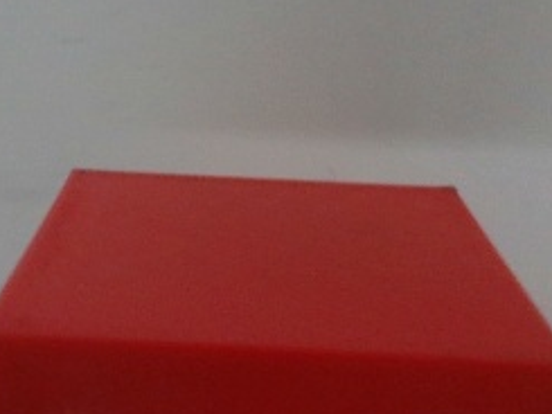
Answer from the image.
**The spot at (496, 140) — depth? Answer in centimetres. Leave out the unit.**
18.7

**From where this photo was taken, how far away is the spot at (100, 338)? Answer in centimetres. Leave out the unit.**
9.6

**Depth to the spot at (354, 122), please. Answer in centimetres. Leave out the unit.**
18.7

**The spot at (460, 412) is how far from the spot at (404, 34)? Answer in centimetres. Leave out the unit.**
9.7

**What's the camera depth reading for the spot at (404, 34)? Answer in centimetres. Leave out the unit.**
18.2

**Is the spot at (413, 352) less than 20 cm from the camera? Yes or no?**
Yes.

